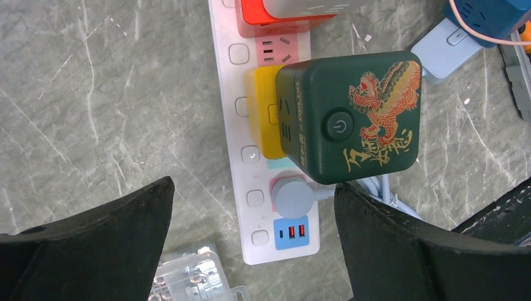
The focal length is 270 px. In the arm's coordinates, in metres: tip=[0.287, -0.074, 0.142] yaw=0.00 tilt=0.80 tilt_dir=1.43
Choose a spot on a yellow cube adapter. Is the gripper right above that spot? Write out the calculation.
Yellow cube adapter: at (260, 91)
Where the gripper would land: (243, 162)
Gap right in the image ≈ 0.007 m
Gap up in the image ≈ 0.053 m
Image right, in the arm's axes = (cos(yaw), sin(yaw)) = (cos(0.00), sin(0.00)) = (1.000, 0.000)
Image up, in the arm's axes = (-sin(yaw), cos(yaw)) = (0.000, 1.000)
Move = gap right · image right + gap up · image up = 0.007 · (1.000, 0.000) + 0.053 · (0.000, 1.000) = (0.007, 0.053) m
New position = tip + move = (0.287, -0.074) + (0.007, 0.053) = (0.294, -0.021) m
Length of the move = √(0.007² + 0.053²) = 0.053 m
Lined up (within 0.02 m)? 0.053 ≥ 0.02, so no
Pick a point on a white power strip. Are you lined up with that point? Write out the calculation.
White power strip: at (255, 170)
Where the gripper would land: (243, 162)
Gap right in the image ≈ 0.011 m
Gap up in the image ≈ -0.009 m
Image right, in the arm's axes = (cos(yaw), sin(yaw)) = (cos(0.00), sin(0.00)) = (1.000, 0.000)
Image up, in the arm's axes = (-sin(yaw), cos(yaw)) = (0.000, 1.000)
Move = gap right · image right + gap up · image up = 0.011 · (1.000, 0.000) + (-0.009) · (0.000, 1.000) = (0.011, -0.009) m
New position = tip + move = (0.287, -0.074) + (0.011, -0.009) = (0.298, -0.083) m
Length of the move = √(0.011² + (-0.009)²) = 0.014 m
Lined up (within 0.02 m)? 0.014 < 0.02, so yes
